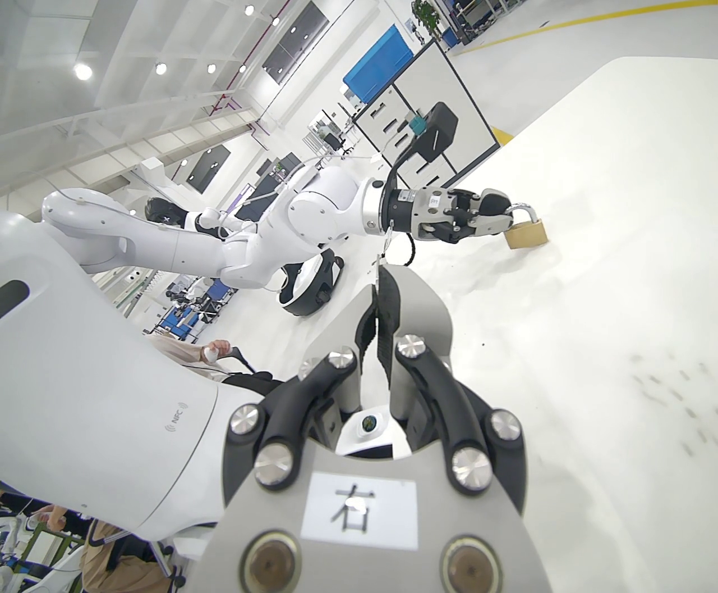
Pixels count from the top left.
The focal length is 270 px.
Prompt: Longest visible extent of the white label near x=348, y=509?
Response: around 22 mm

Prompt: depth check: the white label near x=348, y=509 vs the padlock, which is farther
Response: the padlock

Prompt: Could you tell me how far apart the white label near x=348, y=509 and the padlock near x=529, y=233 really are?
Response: around 366 mm

